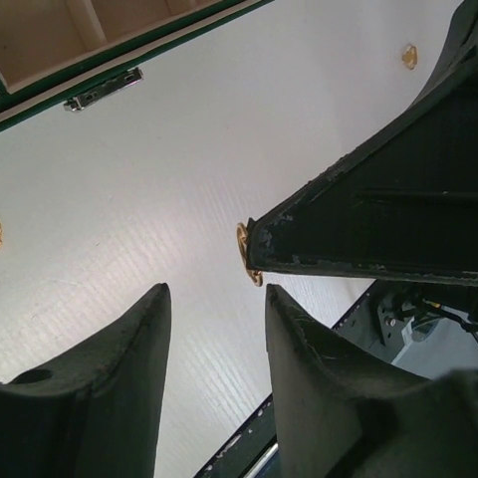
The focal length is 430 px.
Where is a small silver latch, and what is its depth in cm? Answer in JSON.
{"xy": [129, 79], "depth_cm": 19.0}
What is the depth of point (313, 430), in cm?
7.0
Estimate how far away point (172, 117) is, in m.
0.266
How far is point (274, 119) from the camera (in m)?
0.318
